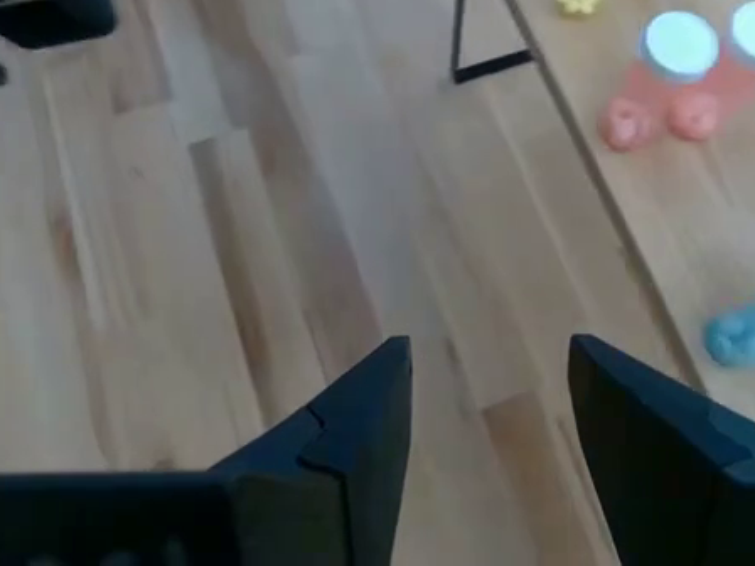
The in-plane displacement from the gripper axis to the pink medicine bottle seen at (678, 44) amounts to 7.0 centimetres to the right and 6.0 centimetres up.
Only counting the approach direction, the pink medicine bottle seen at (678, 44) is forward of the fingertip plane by 11.0 centimetres.
